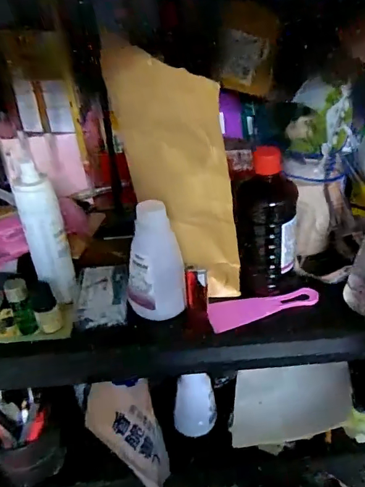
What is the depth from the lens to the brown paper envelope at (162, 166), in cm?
47.3
